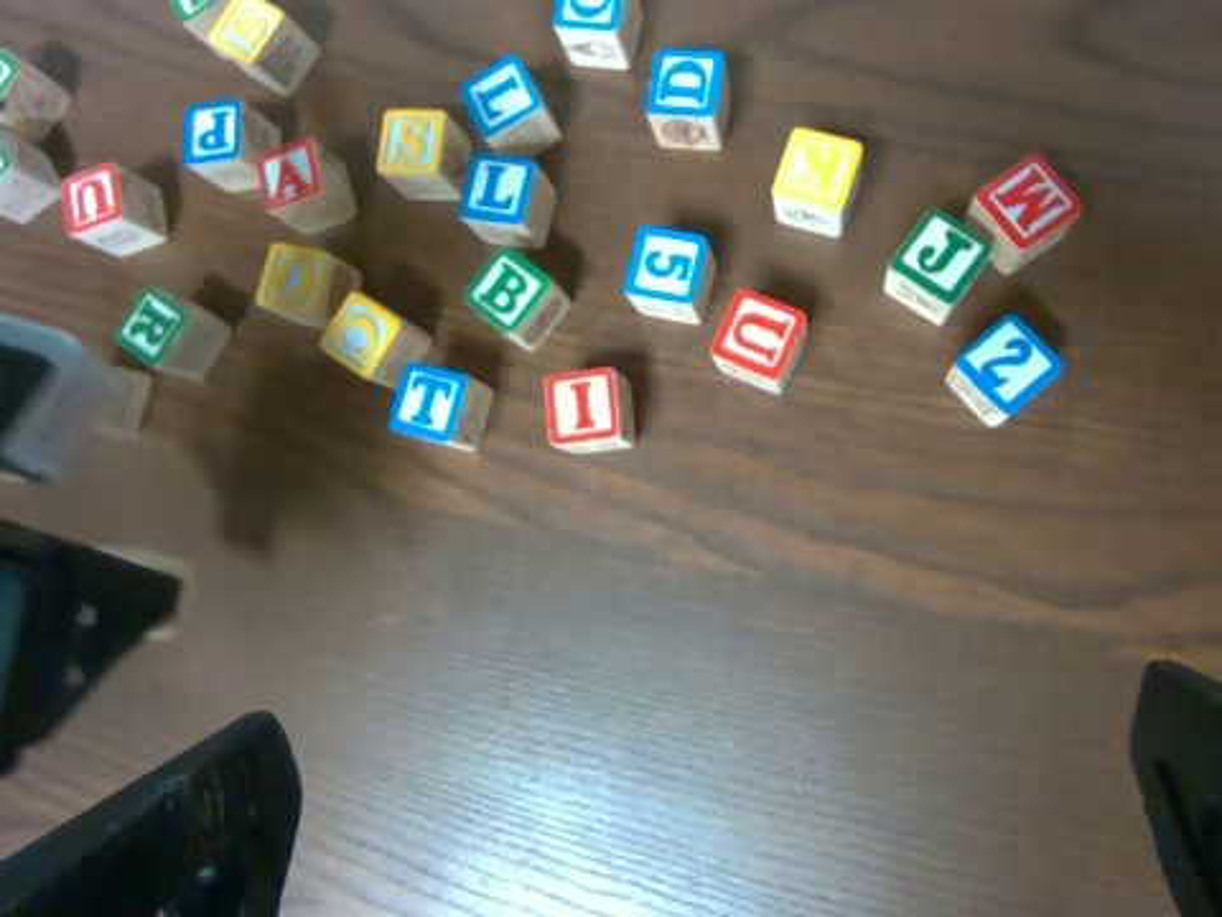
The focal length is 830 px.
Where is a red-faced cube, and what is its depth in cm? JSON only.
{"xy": [757, 347], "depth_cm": 32.8}
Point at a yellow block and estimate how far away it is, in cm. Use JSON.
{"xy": [821, 166], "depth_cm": 33.3}
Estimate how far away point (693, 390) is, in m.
0.361
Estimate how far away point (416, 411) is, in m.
0.349
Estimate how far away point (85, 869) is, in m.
0.065
